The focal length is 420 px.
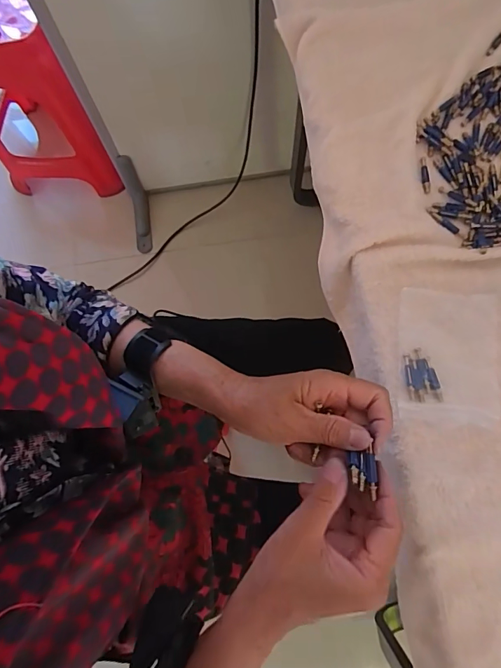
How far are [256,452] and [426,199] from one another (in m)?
0.80

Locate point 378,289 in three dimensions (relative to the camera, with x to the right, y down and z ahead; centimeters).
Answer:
(12.0, -4.2, 39.2)

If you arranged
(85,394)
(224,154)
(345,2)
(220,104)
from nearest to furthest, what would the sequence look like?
(85,394), (345,2), (220,104), (224,154)

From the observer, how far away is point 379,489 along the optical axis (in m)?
0.28

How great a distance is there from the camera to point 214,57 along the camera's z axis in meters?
1.00

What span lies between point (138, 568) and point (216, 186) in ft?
3.78

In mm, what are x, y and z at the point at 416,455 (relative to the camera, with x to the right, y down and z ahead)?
(136, 99, 345)

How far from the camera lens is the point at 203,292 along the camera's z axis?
4.411 feet

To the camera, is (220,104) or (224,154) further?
(224,154)

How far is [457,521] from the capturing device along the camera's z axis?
0.33m

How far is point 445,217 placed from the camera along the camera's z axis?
1.324ft

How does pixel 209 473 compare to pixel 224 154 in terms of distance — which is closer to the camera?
pixel 209 473

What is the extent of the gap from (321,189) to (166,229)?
3.018 feet

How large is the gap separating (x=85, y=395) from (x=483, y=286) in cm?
34.6

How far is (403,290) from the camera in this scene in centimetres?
38.5

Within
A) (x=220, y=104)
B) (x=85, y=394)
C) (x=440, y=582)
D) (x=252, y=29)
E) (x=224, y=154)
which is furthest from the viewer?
(x=224, y=154)

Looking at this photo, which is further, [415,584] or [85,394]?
[415,584]

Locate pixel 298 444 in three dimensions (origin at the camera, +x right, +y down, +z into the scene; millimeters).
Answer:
(35, 80, 306)

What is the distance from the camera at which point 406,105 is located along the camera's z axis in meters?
0.44

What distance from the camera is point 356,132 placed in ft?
1.41

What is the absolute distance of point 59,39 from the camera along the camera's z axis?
0.86 metres

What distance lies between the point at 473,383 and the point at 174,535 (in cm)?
33.9

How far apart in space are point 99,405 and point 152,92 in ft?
3.47
